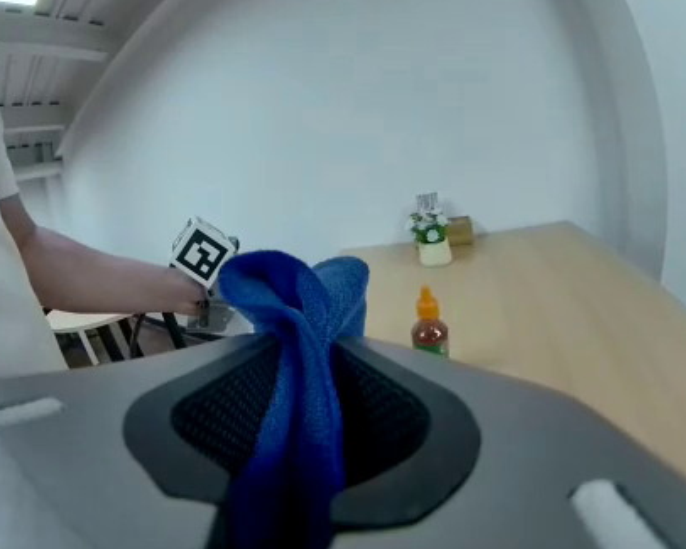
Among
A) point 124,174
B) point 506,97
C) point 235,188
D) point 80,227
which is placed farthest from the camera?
point 80,227

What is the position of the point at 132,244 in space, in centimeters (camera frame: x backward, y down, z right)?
(-195.5, -19.1, -199.2)

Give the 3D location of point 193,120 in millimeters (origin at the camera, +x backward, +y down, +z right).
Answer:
(-1206, -918, -919)

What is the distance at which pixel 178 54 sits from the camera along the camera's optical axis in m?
1.034

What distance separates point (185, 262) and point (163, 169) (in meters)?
1.737

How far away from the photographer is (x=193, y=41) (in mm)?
970

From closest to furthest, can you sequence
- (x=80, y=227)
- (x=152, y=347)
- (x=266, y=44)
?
(x=266, y=44) → (x=152, y=347) → (x=80, y=227)

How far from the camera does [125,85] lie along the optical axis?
1.259 meters

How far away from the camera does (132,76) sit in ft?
3.961

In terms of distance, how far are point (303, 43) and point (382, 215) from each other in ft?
2.956

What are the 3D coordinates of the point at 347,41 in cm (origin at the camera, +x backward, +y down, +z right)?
(-80.9, -98.3, 5.3)

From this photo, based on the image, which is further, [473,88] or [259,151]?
[259,151]

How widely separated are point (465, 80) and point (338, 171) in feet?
2.155

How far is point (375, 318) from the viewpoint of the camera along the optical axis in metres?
0.644

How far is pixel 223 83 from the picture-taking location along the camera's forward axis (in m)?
1.048

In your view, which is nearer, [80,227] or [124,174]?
[124,174]

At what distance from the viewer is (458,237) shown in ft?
3.030

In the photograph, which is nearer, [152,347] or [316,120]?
[316,120]

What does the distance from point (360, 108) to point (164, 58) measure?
1.503 metres

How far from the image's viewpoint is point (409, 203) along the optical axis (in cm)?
105.3

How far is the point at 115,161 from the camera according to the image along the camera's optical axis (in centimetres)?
162.9

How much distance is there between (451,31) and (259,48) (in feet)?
3.055

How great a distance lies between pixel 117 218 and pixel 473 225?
9.678 feet
